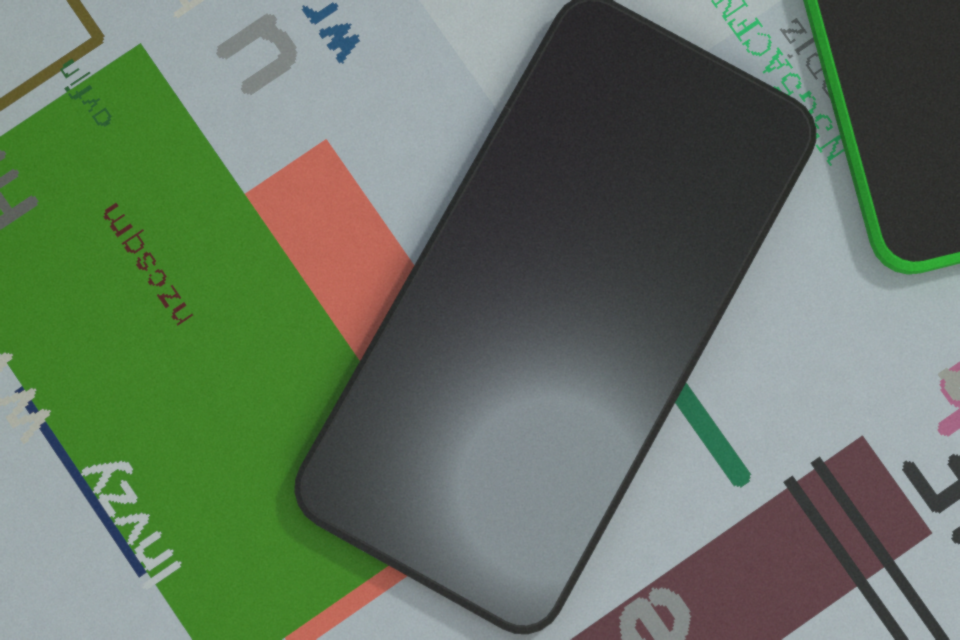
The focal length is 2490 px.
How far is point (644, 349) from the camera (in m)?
0.584
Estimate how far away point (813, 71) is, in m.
0.602
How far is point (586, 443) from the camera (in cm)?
58.1
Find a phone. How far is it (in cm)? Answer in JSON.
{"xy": [555, 314], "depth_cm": 58.5}
